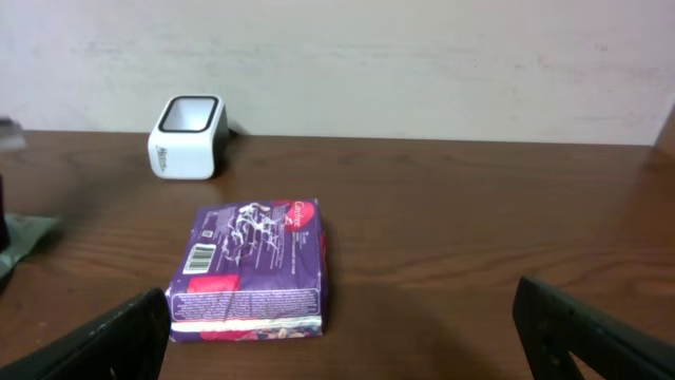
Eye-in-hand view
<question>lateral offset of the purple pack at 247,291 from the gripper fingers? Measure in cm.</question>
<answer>From here, 6.3 centimeters to the left.</answer>
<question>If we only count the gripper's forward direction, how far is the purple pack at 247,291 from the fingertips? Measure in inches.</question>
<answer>Still 4.6 inches.</answer>
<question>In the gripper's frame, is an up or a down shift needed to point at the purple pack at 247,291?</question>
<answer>Go down.</answer>
